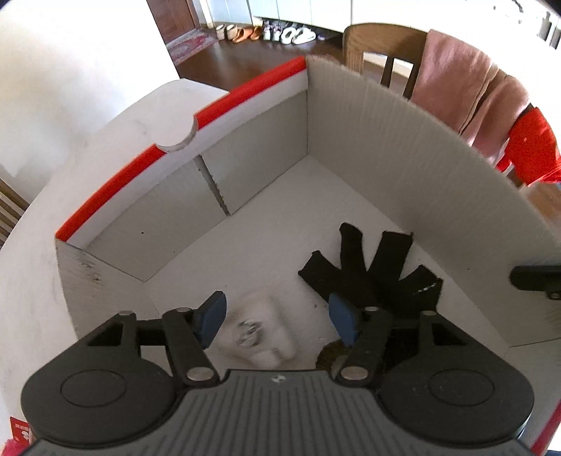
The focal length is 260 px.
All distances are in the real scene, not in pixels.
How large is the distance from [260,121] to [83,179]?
0.288 meters

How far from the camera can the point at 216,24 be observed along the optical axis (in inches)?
81.18

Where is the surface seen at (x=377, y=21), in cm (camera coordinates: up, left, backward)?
(135.6, -63.4, -118.5)

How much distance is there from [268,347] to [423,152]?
0.529 feet

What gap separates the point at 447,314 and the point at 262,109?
0.208 m

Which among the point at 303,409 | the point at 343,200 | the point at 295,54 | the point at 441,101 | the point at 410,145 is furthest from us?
the point at 295,54

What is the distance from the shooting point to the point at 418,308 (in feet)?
0.512

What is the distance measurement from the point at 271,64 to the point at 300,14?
53.5 cm

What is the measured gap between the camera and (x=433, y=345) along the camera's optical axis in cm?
6.6

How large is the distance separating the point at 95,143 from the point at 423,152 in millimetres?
428

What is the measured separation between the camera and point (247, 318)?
0.554 feet

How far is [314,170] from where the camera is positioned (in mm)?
242

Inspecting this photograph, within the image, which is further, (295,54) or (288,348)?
(295,54)

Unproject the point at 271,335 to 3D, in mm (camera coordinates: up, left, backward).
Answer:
(-68, 5, -166)

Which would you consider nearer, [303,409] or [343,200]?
[303,409]

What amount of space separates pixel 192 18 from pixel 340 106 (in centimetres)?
308.2

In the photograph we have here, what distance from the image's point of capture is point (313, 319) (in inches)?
7.36

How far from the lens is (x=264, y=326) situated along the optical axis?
16.7cm

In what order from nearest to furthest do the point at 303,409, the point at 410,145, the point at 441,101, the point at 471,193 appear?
1. the point at 303,409
2. the point at 471,193
3. the point at 410,145
4. the point at 441,101

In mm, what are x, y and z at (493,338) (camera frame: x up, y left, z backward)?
(-90, -182, -153)

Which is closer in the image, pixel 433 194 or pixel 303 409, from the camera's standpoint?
pixel 303 409

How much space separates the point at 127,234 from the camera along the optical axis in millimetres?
163

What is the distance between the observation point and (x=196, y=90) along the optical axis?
33.1cm
